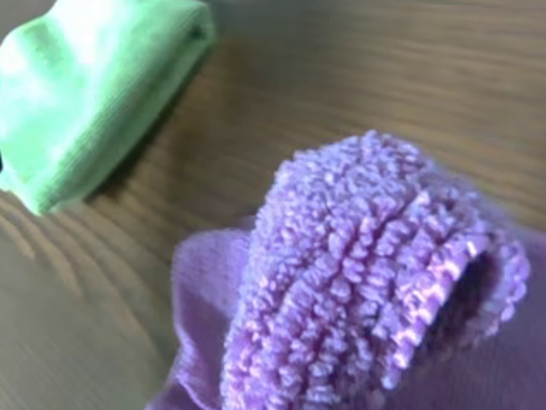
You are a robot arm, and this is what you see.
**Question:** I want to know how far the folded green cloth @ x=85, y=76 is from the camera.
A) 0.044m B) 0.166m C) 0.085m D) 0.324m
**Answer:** D

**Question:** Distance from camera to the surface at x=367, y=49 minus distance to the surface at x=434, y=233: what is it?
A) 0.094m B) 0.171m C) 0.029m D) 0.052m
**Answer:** B

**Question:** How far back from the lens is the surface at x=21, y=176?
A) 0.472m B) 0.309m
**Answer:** B

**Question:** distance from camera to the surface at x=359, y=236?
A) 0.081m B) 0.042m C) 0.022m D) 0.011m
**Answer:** A

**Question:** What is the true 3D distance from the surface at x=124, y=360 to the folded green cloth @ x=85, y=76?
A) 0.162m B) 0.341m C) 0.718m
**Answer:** A

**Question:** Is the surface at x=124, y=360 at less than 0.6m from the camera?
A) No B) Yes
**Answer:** B

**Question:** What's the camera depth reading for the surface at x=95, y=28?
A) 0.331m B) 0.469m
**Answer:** A

